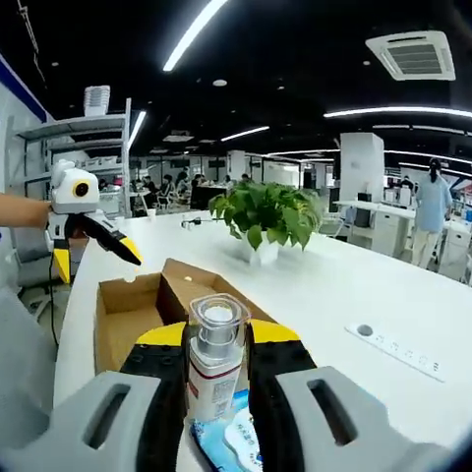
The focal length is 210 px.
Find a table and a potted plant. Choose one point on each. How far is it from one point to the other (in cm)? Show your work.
Table: pixel (374, 285), depth ≈ 49.9 cm
Potted plant: pixel (265, 214), depth ≈ 62.9 cm
Gap across the image ≈ 40.8 cm
Depth gap = 62.9 - 49.9 = 13.0 cm
Straight-line distance = √(gap across the image² + depth gap²) = √(40.8² + 13.0²) = 42.8 cm
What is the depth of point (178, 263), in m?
0.488
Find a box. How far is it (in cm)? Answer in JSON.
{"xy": [138, 307], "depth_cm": 44.7}
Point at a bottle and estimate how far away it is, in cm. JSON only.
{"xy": [217, 366], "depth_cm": 8.9}
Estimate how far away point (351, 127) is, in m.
4.073
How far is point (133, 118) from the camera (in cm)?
388.5
